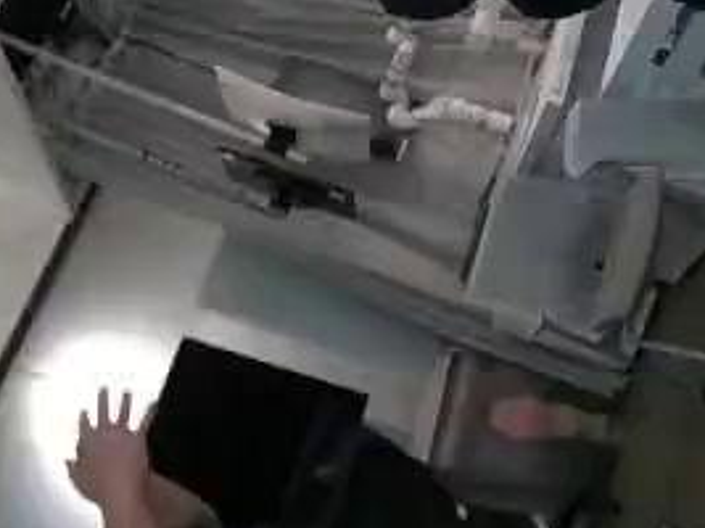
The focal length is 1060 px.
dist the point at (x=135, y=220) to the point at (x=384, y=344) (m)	1.2
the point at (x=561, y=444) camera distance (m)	4.2
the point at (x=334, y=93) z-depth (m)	4.9
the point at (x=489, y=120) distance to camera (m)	4.4
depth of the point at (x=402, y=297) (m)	4.5
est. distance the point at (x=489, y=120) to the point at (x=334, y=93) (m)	0.8
